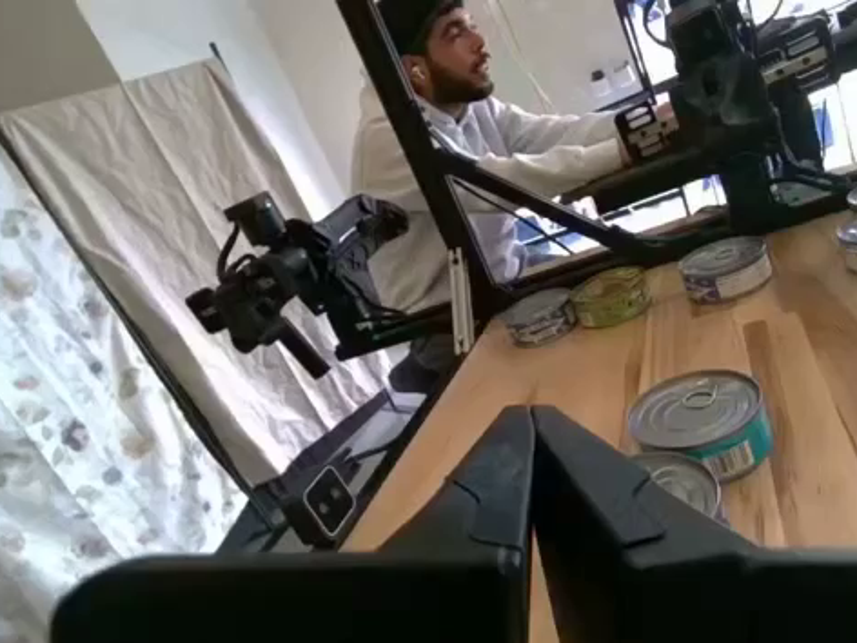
Input: what depth is the tin at (699, 415) at
Give it in m. Roughly is fine.
Output: About 0.36 m from the camera.
Input: I'd like to know the width of the tin at (699, 415). Give it in m. Roughly is fine.
Output: Close to 0.08 m.
